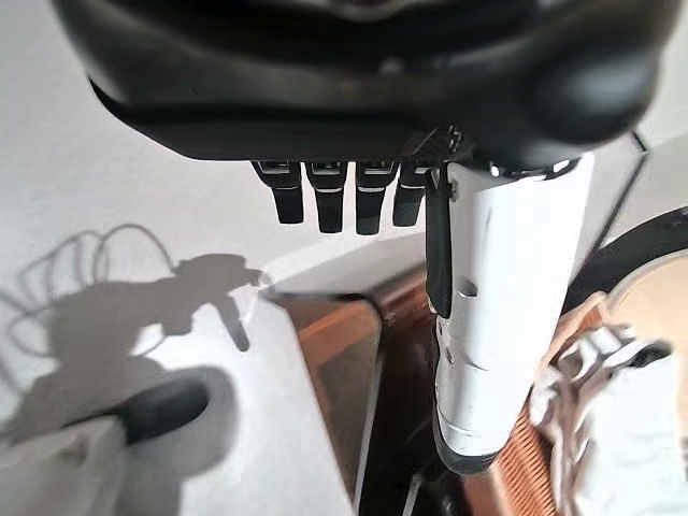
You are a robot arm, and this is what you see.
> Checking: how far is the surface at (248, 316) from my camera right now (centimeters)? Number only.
58.1
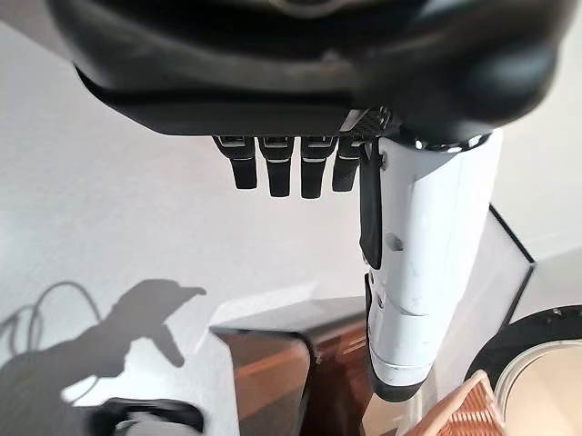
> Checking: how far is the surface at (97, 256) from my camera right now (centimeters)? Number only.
56.9
